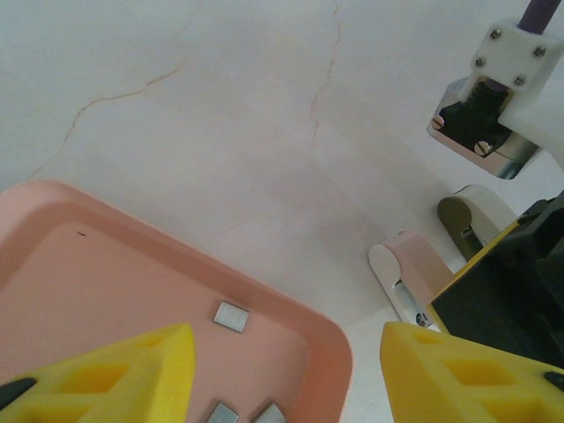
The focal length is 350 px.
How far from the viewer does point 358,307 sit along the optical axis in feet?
0.71

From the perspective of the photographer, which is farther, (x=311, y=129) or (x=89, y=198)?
(x=311, y=129)

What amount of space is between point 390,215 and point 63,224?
0.20m

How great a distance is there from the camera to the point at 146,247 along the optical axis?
187 millimetres

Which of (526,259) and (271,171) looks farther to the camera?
(271,171)

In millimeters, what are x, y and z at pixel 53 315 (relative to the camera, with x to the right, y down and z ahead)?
(-118, 54, 176)

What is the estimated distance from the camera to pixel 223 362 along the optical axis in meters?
0.19

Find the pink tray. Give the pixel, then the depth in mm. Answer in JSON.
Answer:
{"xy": [300, 330], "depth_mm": 196}

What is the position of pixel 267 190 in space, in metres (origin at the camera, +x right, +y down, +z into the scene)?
(-0.010, -0.013, 0.230)

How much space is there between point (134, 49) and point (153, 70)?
0.02 metres

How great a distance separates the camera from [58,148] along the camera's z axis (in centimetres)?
20.8

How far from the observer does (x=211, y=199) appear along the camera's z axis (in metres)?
0.22

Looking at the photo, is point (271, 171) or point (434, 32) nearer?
point (271, 171)

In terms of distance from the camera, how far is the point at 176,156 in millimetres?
224

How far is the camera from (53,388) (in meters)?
0.06

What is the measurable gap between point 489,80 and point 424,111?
159 mm

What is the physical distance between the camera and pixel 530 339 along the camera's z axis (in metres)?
0.12

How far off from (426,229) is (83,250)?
222mm
